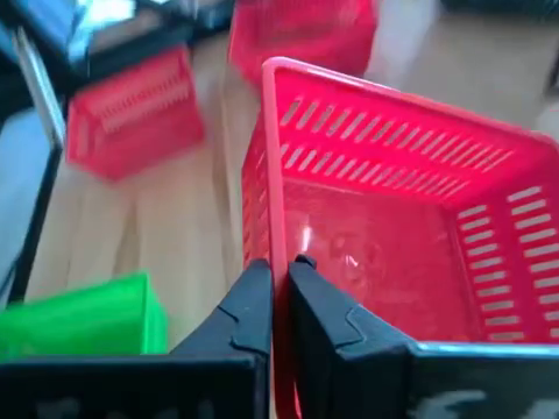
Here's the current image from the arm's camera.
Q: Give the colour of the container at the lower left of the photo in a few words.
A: bright green
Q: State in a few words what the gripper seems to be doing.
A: gripping a basket by its side
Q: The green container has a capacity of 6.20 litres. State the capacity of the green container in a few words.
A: 6.20 litres
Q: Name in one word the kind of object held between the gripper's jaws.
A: basket
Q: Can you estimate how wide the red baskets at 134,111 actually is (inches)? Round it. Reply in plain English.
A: The red baskets at 134,111 is approximately 6 inches in width.
